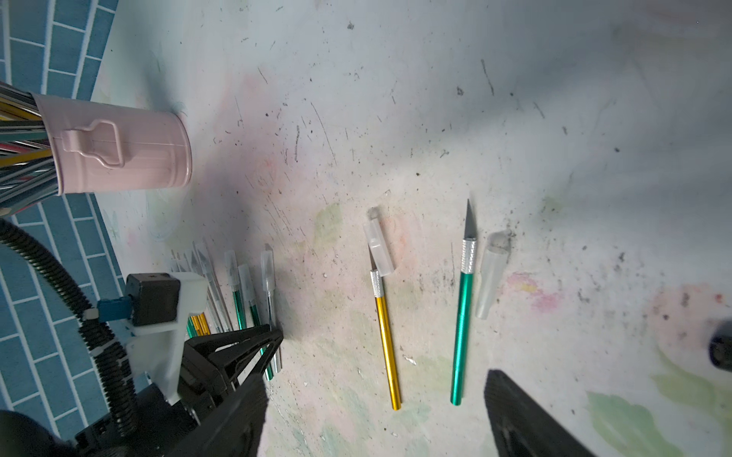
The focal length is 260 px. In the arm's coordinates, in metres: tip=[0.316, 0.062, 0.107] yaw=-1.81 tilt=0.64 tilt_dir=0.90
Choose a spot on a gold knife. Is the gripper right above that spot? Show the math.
Gold knife: at (386, 336)
Where the gripper would land: (452, 289)
Error right in the picture ≈ -0.049 m
Error up in the picture ≈ -0.048 m
Picture right, in the arm's axes = (cos(yaw), sin(yaw)) = (cos(-1.81), sin(-1.81)) = (-0.237, -0.972)
Picture up, in the arm's axes = (-sin(yaw), cos(yaw)) = (0.972, -0.237)
Move = error right × picture right + error up × picture up = -0.049 × (-0.237, -0.972) + (-0.048) × (0.972, -0.237) = (-0.035, 0.059) m
New position = tip + move = (0.316, 0.062) + (-0.035, 0.059) = (0.281, 0.121) m
Length of the move = √((-0.035)² + 0.059²) = 0.069 m
Lined up (within 0.02 m)? 0.069 ≥ 0.02, so no
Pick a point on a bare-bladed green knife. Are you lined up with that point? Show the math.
Bare-bladed green knife: at (462, 317)
Where the gripper would land: (452, 289)
Error right in the picture ≈ 0.010 m
Error up in the picture ≈ -0.014 m
Picture right, in the arm's axes = (cos(yaw), sin(yaw)) = (cos(-1.81), sin(-1.81)) = (-0.237, -0.972)
Picture up, in the arm's axes = (-sin(yaw), cos(yaw)) = (0.972, -0.237)
Move = error right × picture right + error up × picture up = 0.010 × (-0.237, -0.972) + (-0.014) × (0.972, -0.237) = (-0.016, -0.006) m
New position = tip + move = (0.316, 0.062) + (-0.016, -0.006) = (0.300, 0.056) m
Length of the move = √((-0.016)² + (-0.006)²) = 0.017 m
Lined up (within 0.02 m)? 0.017 < 0.02, so yes
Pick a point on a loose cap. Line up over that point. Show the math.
Loose cap: at (490, 277)
Where the gripper would land: (452, 289)
Error right in the picture ≈ 0.025 m
Error up in the picture ≈ 0.017 m
Picture right, in the arm's axes = (cos(yaw), sin(yaw)) = (cos(-1.81), sin(-1.81)) = (-0.237, -0.972)
Picture up, in the arm's axes = (-sin(yaw), cos(yaw)) = (0.972, -0.237)
Move = error right × picture right + error up × picture up = 0.025 × (-0.237, -0.972) + 0.017 × (0.972, -0.237) = (0.011, -0.028) m
New position = tip + move = (0.316, 0.062) + (0.011, -0.028) = (0.327, 0.034) m
Length of the move = √(0.011² + (-0.028)²) = 0.030 m
Lined up already (within 0.02 m)? 0.030 ≥ 0.02, so no
